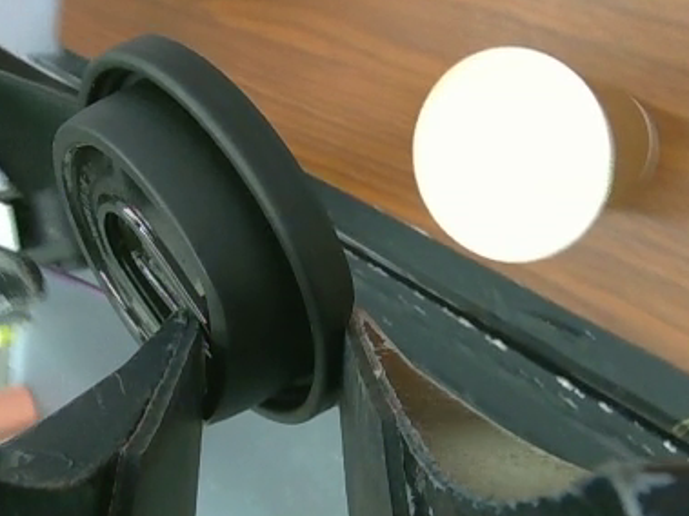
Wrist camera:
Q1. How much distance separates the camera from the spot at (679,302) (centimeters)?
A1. Close to 36.0 centimeters.

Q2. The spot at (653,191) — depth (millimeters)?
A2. Around 358 millimeters.

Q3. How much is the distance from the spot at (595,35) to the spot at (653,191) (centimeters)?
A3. Somewhere around 8.3 centimeters.

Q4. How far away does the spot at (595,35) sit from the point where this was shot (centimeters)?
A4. Estimated at 36.3 centimeters.

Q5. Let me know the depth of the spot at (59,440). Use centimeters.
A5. Roughly 7.6 centimeters.

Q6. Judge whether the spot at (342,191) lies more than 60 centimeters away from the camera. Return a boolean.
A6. False

